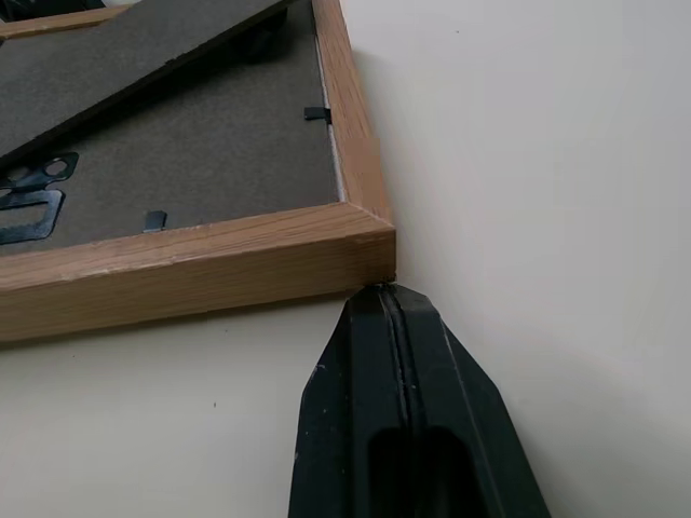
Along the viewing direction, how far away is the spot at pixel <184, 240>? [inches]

3

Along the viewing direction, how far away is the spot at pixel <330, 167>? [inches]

4

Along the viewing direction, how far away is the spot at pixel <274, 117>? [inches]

5

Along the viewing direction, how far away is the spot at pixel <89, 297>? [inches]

3

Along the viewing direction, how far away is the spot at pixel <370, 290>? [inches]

3

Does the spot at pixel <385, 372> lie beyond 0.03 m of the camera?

yes

